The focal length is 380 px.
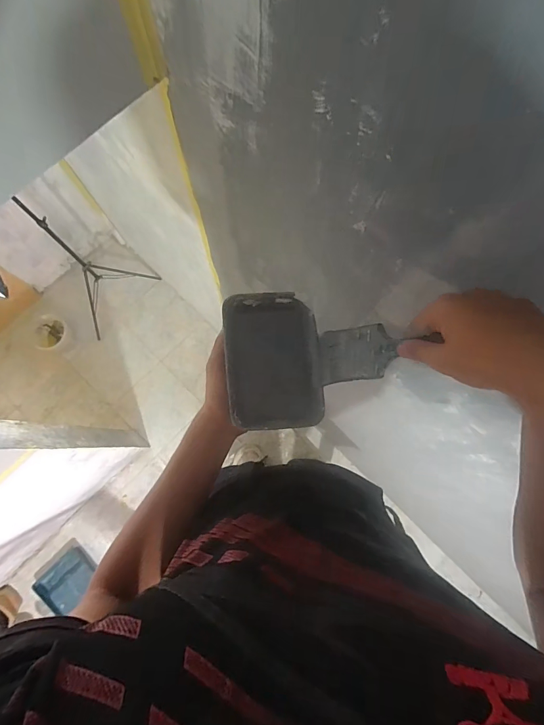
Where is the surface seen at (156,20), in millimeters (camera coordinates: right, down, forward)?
(-145, -427, 480)

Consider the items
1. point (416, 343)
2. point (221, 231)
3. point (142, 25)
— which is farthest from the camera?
point (221, 231)

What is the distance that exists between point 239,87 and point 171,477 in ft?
1.57

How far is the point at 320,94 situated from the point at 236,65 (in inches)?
5.07

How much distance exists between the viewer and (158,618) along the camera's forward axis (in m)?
0.24

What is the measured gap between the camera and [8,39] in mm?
394

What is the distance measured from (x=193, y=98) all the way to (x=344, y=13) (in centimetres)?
32.3

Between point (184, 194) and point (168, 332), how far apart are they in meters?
1.57

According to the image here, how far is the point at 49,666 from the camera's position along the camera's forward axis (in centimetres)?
21.8

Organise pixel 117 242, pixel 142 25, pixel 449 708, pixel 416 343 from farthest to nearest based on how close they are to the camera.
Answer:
pixel 117 242 > pixel 142 25 > pixel 416 343 > pixel 449 708

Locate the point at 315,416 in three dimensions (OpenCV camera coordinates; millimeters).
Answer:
(54, 67, 481)

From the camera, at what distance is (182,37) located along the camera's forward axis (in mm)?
474

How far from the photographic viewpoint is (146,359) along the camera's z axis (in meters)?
2.21

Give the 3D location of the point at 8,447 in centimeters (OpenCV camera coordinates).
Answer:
(-68.6, 22.2, 100.2)

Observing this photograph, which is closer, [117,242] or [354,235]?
[354,235]

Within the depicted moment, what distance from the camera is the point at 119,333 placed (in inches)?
91.38

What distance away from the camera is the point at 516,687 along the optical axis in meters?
0.20

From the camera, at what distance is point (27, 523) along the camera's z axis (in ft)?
5.22

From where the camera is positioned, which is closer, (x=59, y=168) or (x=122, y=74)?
(x=122, y=74)

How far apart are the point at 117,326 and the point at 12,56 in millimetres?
2013

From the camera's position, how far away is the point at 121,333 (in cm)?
232.1

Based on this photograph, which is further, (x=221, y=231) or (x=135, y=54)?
(x=221, y=231)

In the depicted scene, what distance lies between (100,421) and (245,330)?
204.2cm
